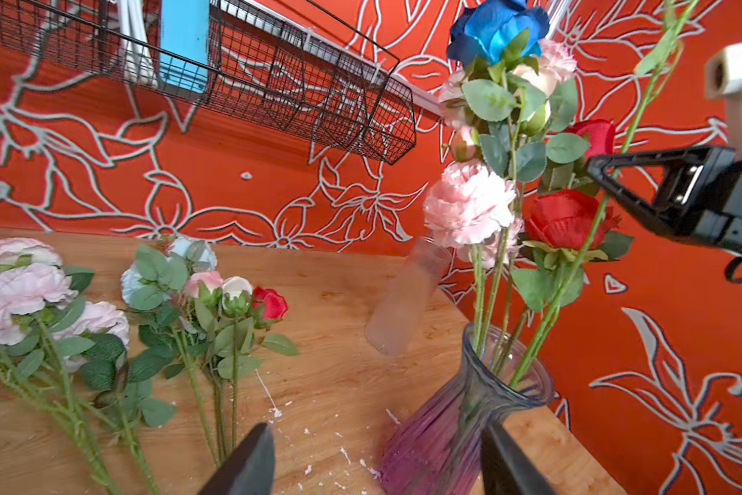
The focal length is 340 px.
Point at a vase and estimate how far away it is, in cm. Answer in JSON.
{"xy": [432, 453], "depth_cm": 36.6}
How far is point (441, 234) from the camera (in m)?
0.286
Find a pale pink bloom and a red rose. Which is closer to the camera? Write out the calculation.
Pale pink bloom: pixel (466, 204), depth ~ 26.3 cm
Red rose: pixel (267, 297), depth ~ 53.8 cm
Comparison: 26.3 < 53.8
Closer: pale pink bloom
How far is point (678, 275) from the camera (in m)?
0.615
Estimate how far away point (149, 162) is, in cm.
56.8
